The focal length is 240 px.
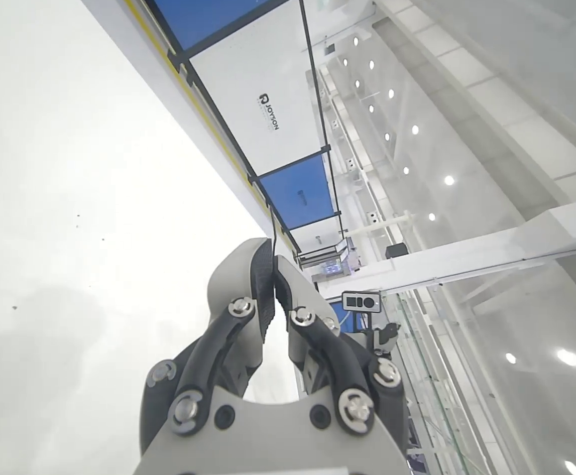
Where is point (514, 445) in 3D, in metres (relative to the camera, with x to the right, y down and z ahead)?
(3.557, 3.232, 3.335)

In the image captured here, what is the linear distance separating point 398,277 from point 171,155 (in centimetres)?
385.3

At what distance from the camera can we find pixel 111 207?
24.0 cm

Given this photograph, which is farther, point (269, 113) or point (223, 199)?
point (269, 113)

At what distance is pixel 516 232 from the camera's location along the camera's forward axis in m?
3.01

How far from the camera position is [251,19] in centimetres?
155.9

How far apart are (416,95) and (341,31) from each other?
1.92m

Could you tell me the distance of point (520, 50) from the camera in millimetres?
2576

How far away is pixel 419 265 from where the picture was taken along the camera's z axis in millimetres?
3508

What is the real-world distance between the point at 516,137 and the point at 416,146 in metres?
1.92

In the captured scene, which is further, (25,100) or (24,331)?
(25,100)

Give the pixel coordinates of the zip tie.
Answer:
(273, 227)

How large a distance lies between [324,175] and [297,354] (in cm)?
303.7

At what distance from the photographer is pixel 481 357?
12.900 ft

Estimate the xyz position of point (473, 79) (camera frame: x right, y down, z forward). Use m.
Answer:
(2.378, -2.035, 3.177)

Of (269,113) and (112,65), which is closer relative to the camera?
(112,65)

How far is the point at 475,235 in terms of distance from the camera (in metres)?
3.65

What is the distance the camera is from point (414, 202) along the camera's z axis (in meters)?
4.92
